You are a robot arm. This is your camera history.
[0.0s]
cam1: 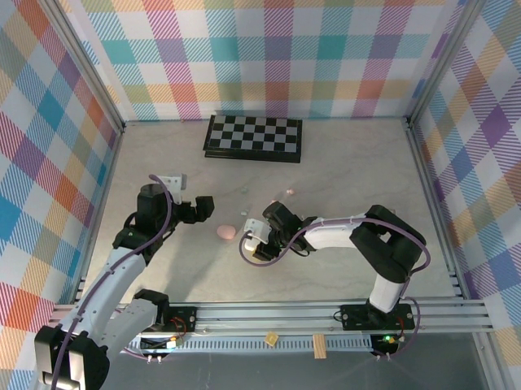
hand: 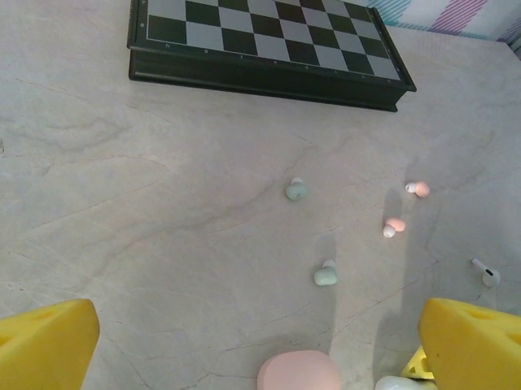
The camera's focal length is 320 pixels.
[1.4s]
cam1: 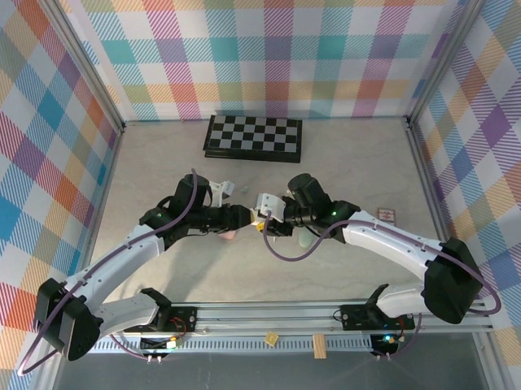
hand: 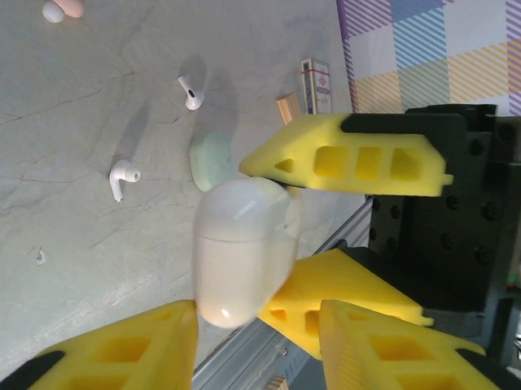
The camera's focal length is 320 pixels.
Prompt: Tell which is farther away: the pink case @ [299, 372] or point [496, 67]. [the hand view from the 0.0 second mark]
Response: point [496, 67]

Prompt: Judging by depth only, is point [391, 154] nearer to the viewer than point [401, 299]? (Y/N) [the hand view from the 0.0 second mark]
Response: N

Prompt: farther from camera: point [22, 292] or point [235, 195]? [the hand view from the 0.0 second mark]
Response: point [235, 195]

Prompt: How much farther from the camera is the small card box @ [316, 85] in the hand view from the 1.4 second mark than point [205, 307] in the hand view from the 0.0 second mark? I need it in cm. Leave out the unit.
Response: 23.1

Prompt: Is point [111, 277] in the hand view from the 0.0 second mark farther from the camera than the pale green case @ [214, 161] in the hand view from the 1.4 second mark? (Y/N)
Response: N

